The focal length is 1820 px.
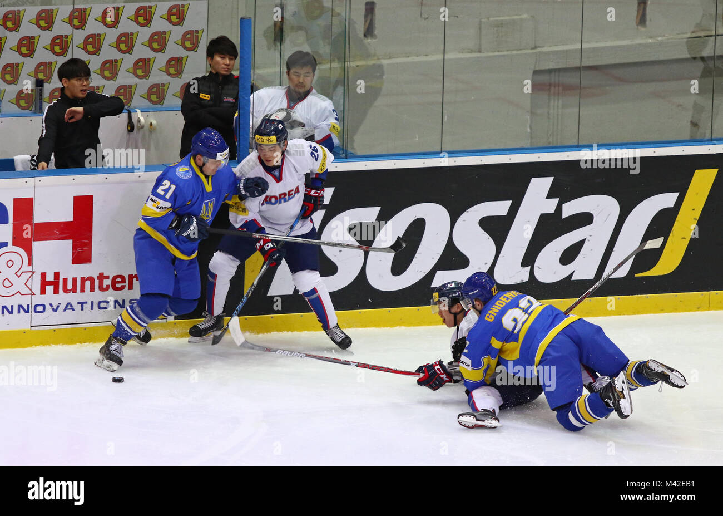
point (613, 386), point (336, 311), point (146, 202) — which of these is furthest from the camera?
point (336, 311)

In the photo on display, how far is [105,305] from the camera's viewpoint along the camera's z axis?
10.1 meters

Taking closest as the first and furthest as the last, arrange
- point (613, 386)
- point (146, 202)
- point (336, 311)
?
point (613, 386) → point (146, 202) → point (336, 311)

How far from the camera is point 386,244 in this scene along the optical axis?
11.0 meters

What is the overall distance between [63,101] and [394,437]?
3.98m

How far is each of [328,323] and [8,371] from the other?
1.95 meters

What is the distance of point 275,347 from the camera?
1041 centimetres

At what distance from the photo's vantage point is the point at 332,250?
10906mm

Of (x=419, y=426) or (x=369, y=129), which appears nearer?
(x=419, y=426)

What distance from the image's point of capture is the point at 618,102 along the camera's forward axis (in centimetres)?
1255

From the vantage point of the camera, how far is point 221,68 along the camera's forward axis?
10633 mm

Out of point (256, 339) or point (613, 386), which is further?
point (256, 339)

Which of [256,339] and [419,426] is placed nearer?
[419,426]

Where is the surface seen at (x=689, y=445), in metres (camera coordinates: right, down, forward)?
(1.38, 0.78, 7.66)

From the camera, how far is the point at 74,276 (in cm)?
991

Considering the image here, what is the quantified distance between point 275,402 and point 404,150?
322 cm

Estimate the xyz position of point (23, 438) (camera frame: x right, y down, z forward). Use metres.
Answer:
(-1.39, 0.74, 7.50)

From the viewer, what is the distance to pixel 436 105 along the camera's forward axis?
1195 centimetres

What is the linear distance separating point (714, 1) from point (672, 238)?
2088 millimetres

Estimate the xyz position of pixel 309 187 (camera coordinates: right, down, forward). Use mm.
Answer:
(-286, -386, 10039)

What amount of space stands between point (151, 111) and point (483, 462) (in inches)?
323

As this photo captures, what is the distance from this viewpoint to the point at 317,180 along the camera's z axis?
32.9ft

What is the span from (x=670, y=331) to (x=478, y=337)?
351 cm
